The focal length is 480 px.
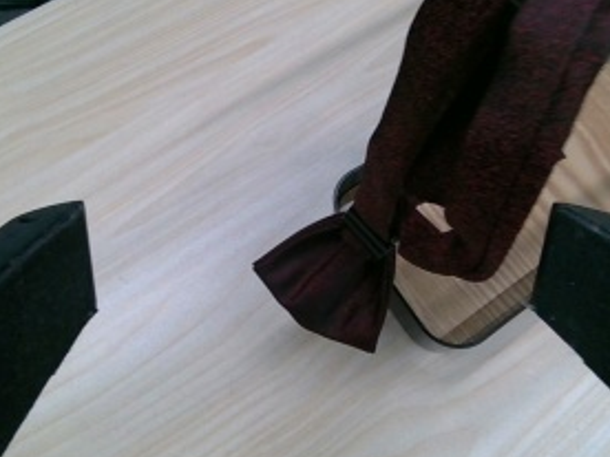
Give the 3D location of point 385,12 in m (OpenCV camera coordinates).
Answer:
(0.053, -0.143, 0.315)

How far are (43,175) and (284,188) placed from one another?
0.467 feet

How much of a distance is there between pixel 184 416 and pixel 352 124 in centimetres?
18.4

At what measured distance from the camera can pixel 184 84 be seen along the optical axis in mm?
296

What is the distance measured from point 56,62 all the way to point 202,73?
0.319 ft

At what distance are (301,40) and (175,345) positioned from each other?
0.202 metres

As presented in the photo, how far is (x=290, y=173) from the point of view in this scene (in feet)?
0.903

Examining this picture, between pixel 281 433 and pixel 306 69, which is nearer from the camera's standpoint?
pixel 281 433

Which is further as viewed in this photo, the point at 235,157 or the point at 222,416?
the point at 235,157

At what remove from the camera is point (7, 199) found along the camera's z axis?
0.882 ft

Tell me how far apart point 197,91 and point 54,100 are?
9.1cm

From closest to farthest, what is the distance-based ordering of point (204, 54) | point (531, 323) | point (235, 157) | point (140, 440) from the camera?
1. point (140, 440)
2. point (531, 323)
3. point (235, 157)
4. point (204, 54)

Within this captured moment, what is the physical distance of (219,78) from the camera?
297 millimetres

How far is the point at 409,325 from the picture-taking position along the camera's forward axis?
0.786 ft

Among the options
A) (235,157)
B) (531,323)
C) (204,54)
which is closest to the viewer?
(531,323)

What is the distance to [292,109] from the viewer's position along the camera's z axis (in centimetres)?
29.0

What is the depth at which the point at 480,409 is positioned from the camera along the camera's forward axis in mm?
235

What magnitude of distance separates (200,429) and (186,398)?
1.6 cm

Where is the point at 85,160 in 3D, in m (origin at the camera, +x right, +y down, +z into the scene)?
(-0.131, -0.041, 0.278)

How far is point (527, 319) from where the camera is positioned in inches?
9.79

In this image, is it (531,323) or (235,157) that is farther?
(235,157)

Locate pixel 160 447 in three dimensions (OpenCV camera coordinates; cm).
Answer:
(-6.9, 10.5, 22.7)

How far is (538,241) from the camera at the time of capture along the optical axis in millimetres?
254
